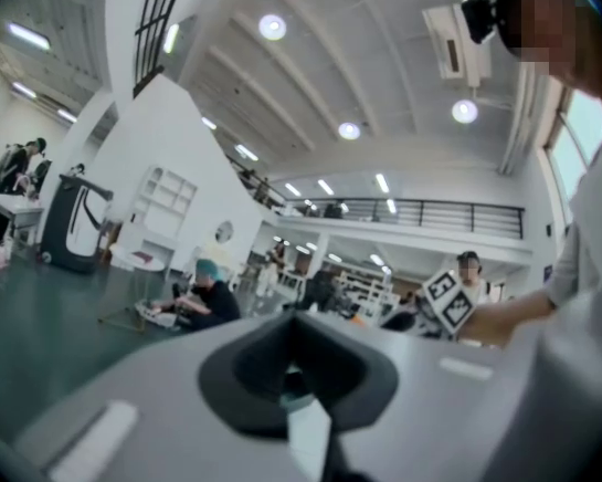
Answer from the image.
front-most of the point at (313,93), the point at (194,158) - the point at (194,158)
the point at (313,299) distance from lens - 262 centimetres
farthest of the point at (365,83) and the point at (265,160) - the point at (265,160)
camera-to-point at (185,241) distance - 291 centimetres
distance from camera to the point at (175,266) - 285 centimetres
